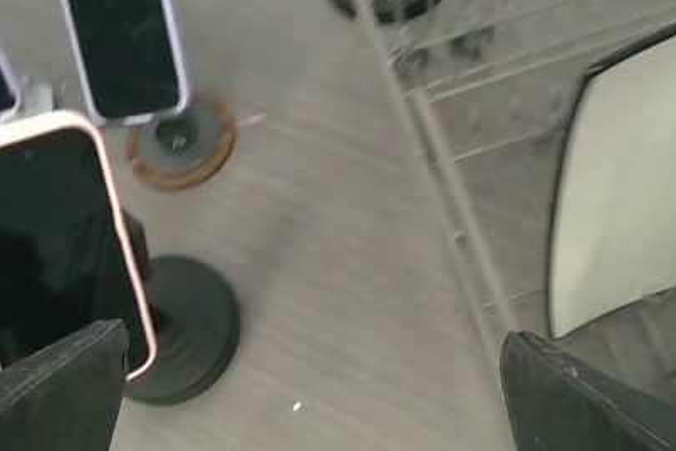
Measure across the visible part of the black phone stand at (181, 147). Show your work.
Actual size ≈ 9.0 cm
Opposite edges: (134, 169), (235, 123)
Apparent size = √((235 - 134)² + (169 - 123)²) = 111 px
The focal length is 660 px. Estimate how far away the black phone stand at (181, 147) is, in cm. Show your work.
Distance from the camera = focal length × actual size / apparent size = 660 × 9.0 / 111 = 53.5 cm
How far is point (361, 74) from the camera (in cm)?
54.0
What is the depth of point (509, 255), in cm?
46.0
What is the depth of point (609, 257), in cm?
34.2
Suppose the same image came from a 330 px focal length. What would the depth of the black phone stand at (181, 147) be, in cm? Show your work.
Distance from the camera = focal length × actual size / apparent size = 330 × 9.0 / 111 = 26.8 cm
